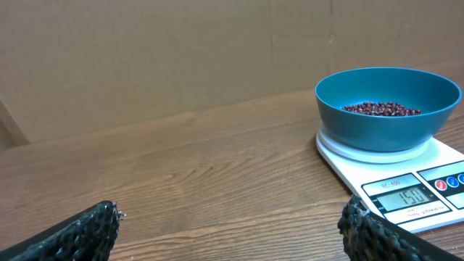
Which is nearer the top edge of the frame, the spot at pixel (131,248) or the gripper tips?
the gripper tips
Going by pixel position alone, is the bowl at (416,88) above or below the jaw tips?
above
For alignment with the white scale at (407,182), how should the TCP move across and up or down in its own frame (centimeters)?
right: 20.7 centimetres, down: 10.4 centimetres
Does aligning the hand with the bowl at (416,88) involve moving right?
yep
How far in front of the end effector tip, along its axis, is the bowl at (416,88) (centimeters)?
26.9 centimetres
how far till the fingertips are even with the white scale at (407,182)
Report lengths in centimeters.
15.2 centimetres
